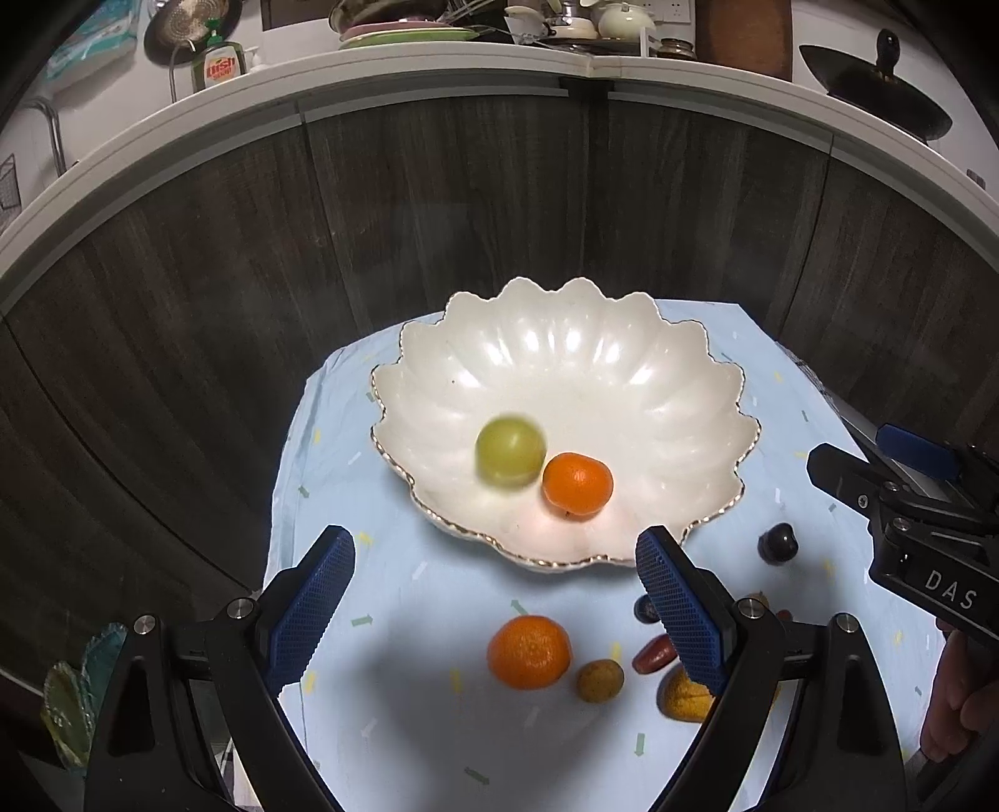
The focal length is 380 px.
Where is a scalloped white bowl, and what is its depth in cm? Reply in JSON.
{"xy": [619, 385], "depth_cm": 34.1}
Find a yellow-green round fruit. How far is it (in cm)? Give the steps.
Pixel: (511, 449)
Opposite edges: (511, 415), (511, 488)
Size in the image = 488 - 415 = 73 px
Real size ≈ 5.0 cm
Depth = focal length · real size / size in the image = 380 · 5.0 / 73 = 26.0 cm
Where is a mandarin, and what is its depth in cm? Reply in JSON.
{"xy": [529, 655], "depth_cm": 17.3}
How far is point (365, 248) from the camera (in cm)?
40.4
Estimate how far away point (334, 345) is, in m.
0.453
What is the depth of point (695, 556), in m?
0.233
